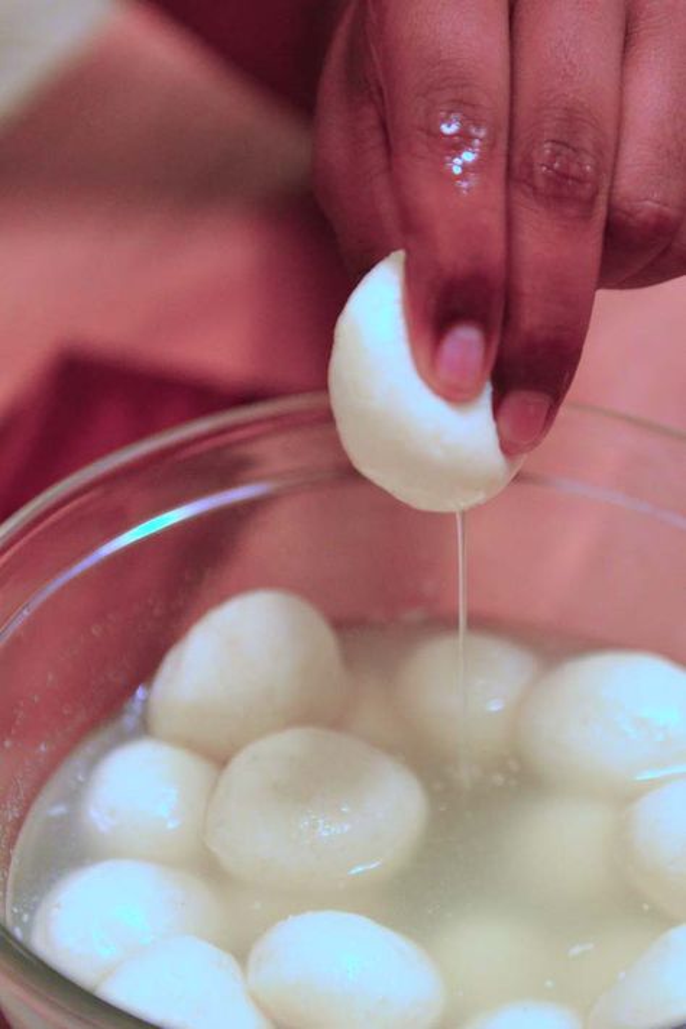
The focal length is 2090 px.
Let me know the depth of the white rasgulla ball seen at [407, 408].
The camera is 34.7 centimetres from the white rasgulla ball seen at [407, 408].
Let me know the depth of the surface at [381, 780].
The camera is 41.0 centimetres from the surface at [381, 780].
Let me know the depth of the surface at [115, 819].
The camera is 41.2 centimetres from the surface at [115, 819].
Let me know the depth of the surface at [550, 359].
The camera is 35.0 centimetres from the surface at [550, 359].
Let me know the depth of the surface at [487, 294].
The camera is 34.1 centimetres from the surface at [487, 294].
